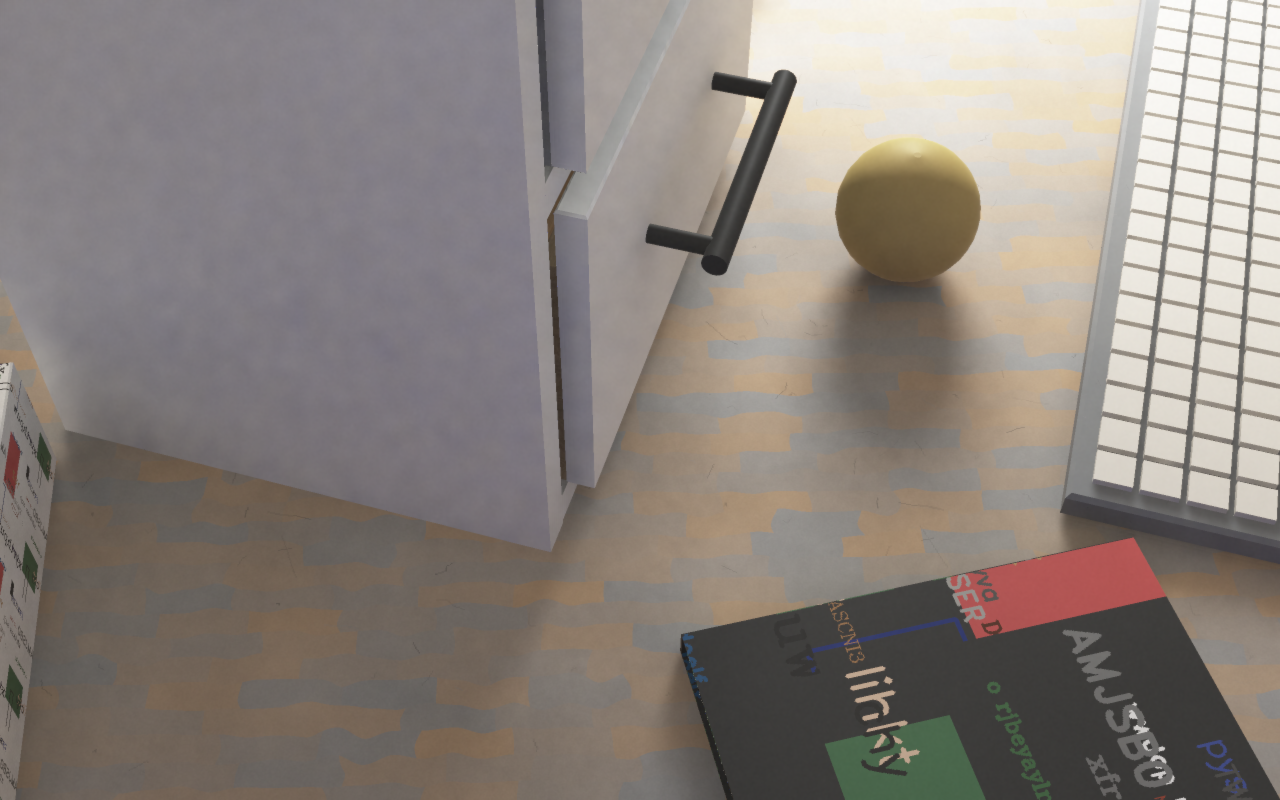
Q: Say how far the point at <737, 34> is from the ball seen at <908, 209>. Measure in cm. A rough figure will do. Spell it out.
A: Twelve centimetres
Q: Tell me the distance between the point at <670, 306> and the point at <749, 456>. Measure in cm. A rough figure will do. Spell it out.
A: Nine centimetres
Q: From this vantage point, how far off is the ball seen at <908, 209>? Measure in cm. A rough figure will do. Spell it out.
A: Sixty-nine centimetres
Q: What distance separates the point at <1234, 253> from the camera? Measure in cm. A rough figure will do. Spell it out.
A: Seventy-three centimetres
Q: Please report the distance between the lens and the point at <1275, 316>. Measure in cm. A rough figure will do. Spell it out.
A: Seventy centimetres
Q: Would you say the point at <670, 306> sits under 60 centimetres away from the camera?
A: No
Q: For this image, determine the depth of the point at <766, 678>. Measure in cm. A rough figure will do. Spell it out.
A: Fifty-nine centimetres
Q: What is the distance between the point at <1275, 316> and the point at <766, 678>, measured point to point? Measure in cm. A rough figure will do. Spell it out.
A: Thirty centimetres
